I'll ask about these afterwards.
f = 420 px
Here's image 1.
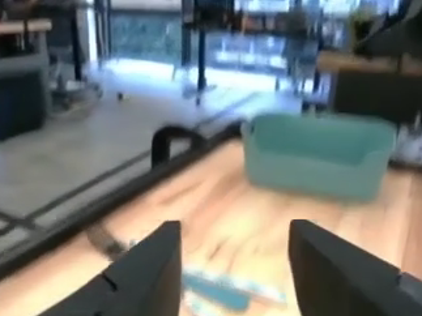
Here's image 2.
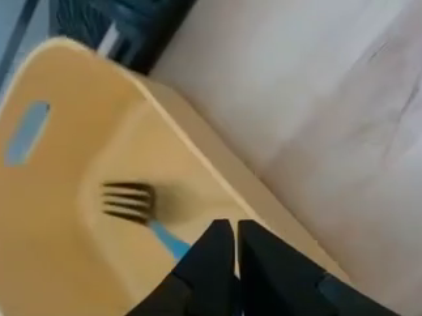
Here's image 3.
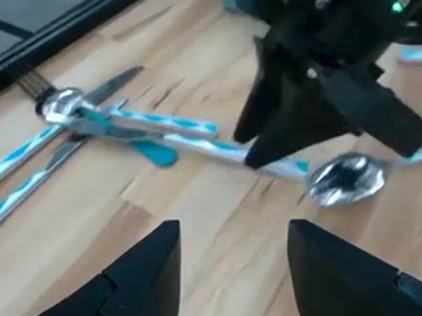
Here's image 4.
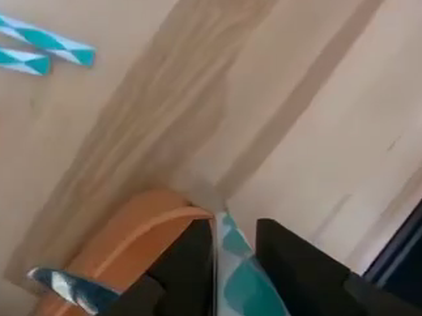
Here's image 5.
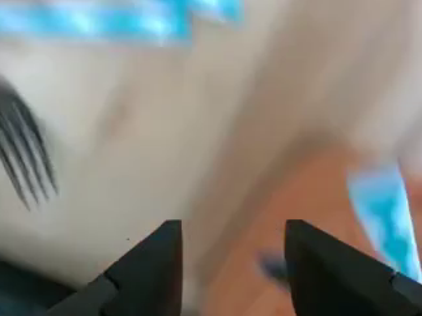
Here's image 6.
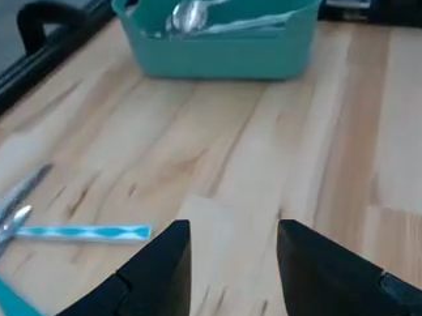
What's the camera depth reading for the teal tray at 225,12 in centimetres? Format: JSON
{"result_cm": 47.8}
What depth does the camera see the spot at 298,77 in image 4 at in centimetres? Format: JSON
{"result_cm": 27.2}
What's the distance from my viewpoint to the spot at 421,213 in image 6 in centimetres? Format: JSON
{"result_cm": 30.0}
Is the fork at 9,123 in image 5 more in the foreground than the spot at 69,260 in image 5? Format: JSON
{"result": true}
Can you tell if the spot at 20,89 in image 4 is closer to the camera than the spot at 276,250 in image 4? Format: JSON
{"result": false}
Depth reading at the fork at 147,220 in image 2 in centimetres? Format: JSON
{"result_cm": 25.5}
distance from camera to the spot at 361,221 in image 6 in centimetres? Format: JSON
{"result_cm": 29.9}
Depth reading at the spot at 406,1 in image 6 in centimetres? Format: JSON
{"result_cm": 49.5}
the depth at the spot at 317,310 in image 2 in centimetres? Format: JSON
{"result_cm": 6.2}
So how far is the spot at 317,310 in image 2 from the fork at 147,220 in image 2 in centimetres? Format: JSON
{"result_cm": 20.2}
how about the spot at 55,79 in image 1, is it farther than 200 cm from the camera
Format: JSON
{"result": true}
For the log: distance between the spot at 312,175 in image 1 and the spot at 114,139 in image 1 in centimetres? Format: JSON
{"result_cm": 285.5}
